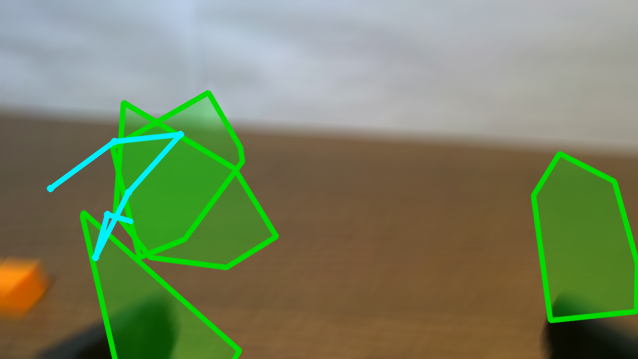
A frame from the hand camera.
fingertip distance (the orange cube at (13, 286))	32.1 centimeters.
